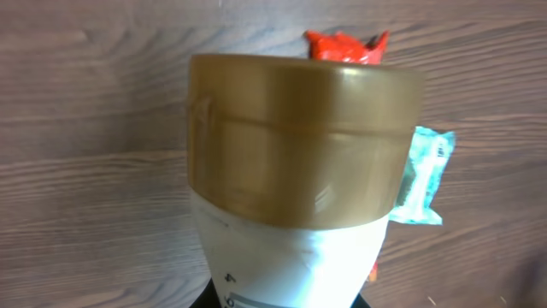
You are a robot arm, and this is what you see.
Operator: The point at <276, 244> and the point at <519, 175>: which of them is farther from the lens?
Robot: The point at <519, 175>
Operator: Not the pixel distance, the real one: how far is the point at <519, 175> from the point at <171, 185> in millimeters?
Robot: 489 millimetres
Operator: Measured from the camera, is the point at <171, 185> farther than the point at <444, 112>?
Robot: No
